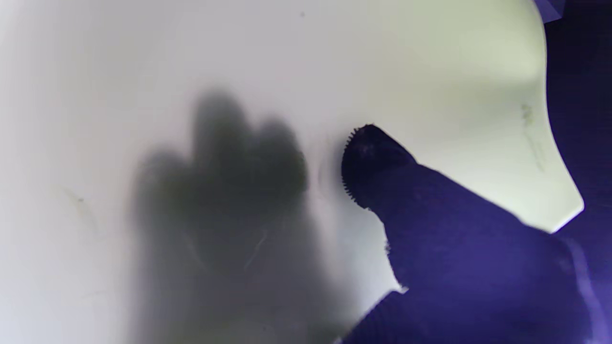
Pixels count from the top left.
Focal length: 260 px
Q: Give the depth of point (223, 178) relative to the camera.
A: roughly 9.1 cm
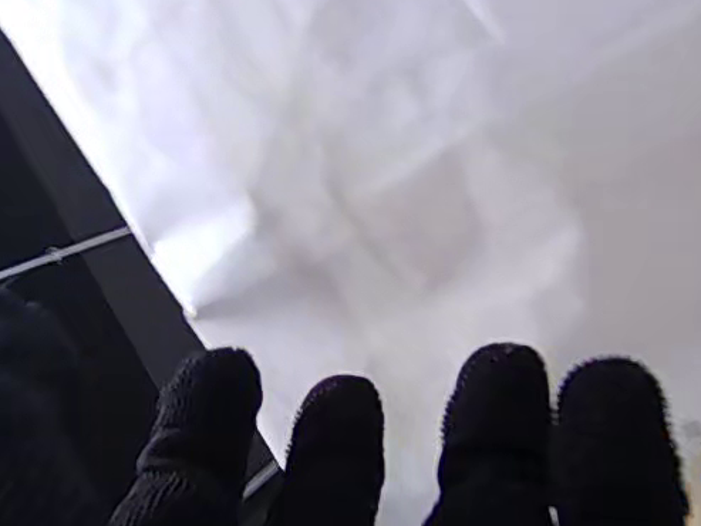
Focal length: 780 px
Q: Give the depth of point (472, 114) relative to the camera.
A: roughly 61.4 cm
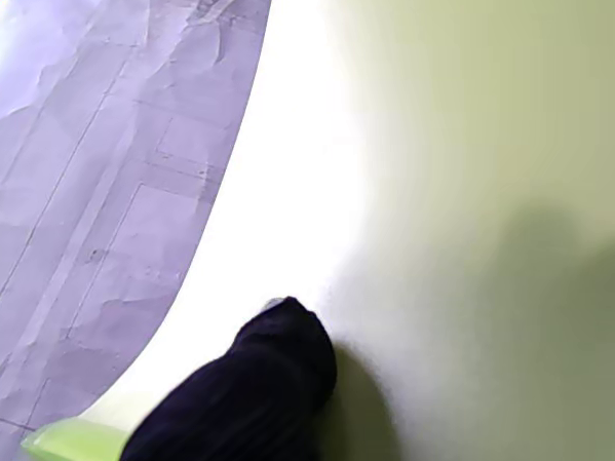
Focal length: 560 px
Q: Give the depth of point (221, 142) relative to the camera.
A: roughly 77.1 cm
